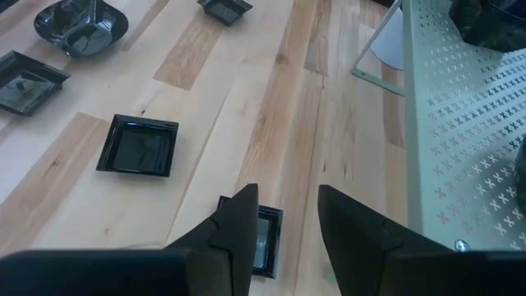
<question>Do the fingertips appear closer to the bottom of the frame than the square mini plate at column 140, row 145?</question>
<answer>Yes.</answer>
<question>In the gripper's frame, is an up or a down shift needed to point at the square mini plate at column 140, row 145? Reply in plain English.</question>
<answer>For pointing at the square mini plate at column 140, row 145, the required vertical shift in the gripper frame is down.</answer>
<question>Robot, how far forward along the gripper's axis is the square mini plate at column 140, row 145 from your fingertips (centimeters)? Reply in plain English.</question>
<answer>The forward distance from the fingertips along the approach axis to the square mini plate at column 140, row 145 is 15.1 centimeters.</answer>
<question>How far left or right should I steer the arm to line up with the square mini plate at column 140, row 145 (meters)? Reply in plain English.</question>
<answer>The arm's lateral step to align the jaws with the square mini plate at column 140, row 145 is 0.132 meters left.</answer>
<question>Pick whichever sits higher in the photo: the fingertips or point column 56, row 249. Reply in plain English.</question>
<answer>In the photo, the fingertips appear higher than point column 56, row 249.</answer>
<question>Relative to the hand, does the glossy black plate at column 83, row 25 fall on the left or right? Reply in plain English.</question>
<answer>Relative to my fingers, the glossy black plate at column 83, row 25 is on my left.</answer>
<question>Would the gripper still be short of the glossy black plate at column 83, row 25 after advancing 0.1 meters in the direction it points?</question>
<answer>yes</answer>
